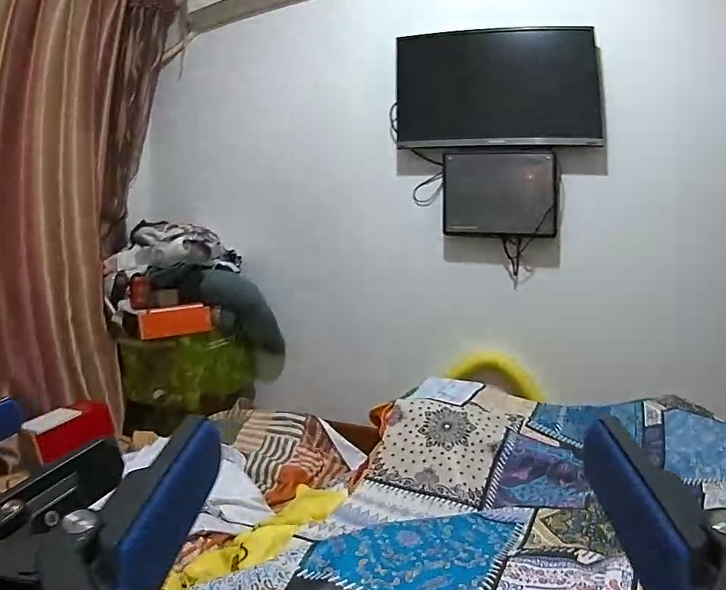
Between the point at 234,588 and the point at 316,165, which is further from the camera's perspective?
the point at 316,165

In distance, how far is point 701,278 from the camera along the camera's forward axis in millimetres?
1317

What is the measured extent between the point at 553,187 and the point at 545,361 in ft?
2.002

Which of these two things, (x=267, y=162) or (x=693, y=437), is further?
(x=267, y=162)

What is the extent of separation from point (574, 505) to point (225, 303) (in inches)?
57.52

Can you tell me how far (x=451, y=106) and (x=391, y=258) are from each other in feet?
1.965

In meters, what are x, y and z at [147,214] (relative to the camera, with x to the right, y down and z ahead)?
(-1.096, -0.402, 2.207)

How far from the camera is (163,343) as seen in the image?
1.651 metres

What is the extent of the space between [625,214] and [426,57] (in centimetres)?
89.4

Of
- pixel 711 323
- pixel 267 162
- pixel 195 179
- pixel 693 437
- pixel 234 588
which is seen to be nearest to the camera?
pixel 234 588

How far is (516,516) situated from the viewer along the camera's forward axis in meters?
0.624

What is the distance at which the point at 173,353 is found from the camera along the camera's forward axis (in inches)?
64.73

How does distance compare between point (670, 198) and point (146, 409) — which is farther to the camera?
point (146, 409)

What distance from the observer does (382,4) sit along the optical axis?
1.646m

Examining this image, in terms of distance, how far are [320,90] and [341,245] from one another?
2.130ft

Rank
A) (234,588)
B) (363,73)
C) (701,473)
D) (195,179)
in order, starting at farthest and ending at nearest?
(195,179)
(363,73)
(701,473)
(234,588)

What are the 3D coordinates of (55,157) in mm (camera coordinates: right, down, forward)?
(-1290, -566, 1614)

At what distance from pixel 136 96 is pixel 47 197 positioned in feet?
2.341

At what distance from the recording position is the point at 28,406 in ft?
4.873

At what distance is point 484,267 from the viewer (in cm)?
163.0

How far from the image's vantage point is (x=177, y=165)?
2136 mm

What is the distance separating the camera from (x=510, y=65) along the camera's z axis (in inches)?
56.31

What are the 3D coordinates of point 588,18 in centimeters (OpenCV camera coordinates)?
(78.8, -99.7, 134.6)
